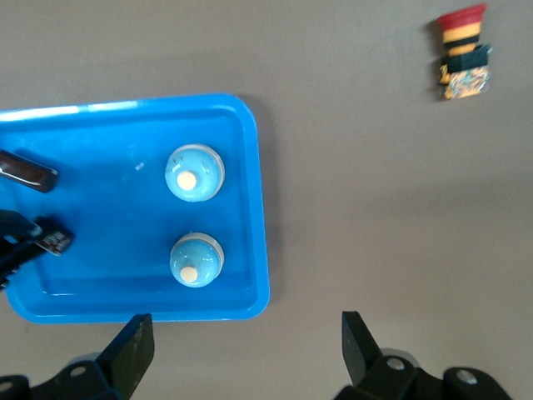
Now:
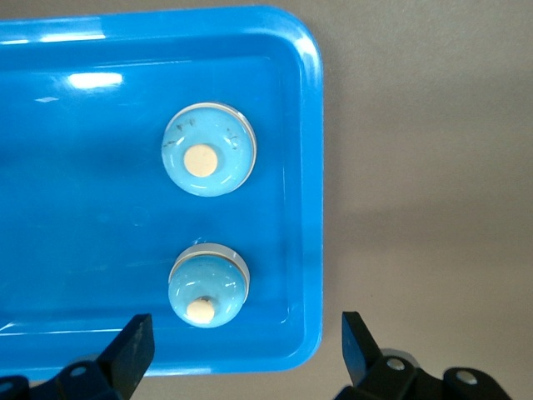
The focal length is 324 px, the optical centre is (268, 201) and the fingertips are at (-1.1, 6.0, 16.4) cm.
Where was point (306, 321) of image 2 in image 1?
[258, 283]
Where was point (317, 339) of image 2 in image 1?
[267, 298]
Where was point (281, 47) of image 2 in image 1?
[233, 114]
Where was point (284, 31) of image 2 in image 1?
[233, 107]
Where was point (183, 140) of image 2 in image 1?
[177, 168]
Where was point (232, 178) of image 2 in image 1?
[208, 190]
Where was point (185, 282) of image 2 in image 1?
[179, 257]
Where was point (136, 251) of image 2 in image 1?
[148, 237]
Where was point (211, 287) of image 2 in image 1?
[196, 259]
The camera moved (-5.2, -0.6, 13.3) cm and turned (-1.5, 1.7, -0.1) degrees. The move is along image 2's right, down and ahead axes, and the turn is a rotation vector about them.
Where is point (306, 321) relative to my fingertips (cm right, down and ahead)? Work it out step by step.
In image 1: (258, 283)
Lens distortion: small
With the camera's turn undone = (258, 283) rotated by (1.5, -1.7, 0.1) degrees = (248, 274)
Shift in x = 248 − 306 = -58 px
Pixels from centre = 248 − 268 = -20 px
Depth = (focal length × move right − pixels from centre × move ahead) ÷ shift = (324 × (-5.2) − (-20) × 13.3) ÷ (-58) = (-1684.8 − (-266)) ÷ (-58) = -1418.8 ÷ (-58) = 24.5 cm
Right of the camera = (x − centre x) × depth ÷ focal length = (306 − 268) × 24.5 ÷ 324 = 2.9 cm
Down from the camera = (y − centre y) × depth ÷ focal length = (321 − 201) × 24.5 ÷ 324 = 9.1 cm
Offset = (right, down, depth) − fingertips = (2.9, 9.1, 24.5) − (-1.1, 6.0, 16.4) = (4.0, 3.1, 8.1) cm
Between the fingers? no
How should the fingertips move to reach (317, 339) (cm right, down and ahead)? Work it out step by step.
In image 1: (267, 298)
Lens distortion: small
With the camera's turn undone = (267, 298) rotated by (1.5, -1.7, 0.1) degrees = (257, 289)
Shift in x = 257 − 317 = -60 px
Pixels from centre = 257 − 268 = -11 px
Depth = (focal length × move right − pixels from centre × move ahead) ÷ shift = (324 × (-5.2) − (-11) × 13.3) ÷ (-60) = (-1684.8 − (-146.3)) ÷ (-60) = -1538.5 ÷ (-60) = 25.6 cm
Right of the camera = (x − centre x) × depth ÷ focal length = (317 − 268) × 25.6 ÷ 324 = 3.9 cm
Down from the camera = (y − centre y) × depth ÷ focal length = (339 − 201) × 25.6 ÷ 324 = 10.9 cm
Offset = (right, down, depth) − fingertips = (3.9, 10.9, 25.6) − (-1.1, 6.0, 16.4) = (5.0, 4.9, 9.2) cm
Between the fingers? no
